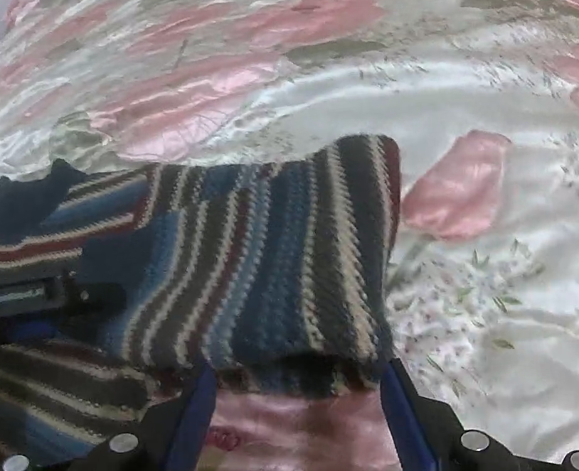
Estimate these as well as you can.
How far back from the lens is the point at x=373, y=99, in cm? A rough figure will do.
About 30 centimeters from the camera.

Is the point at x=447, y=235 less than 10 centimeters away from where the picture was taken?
No

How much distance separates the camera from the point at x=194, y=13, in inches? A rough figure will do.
It's roughly 22 inches from the lens.

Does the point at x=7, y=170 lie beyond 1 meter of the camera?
No

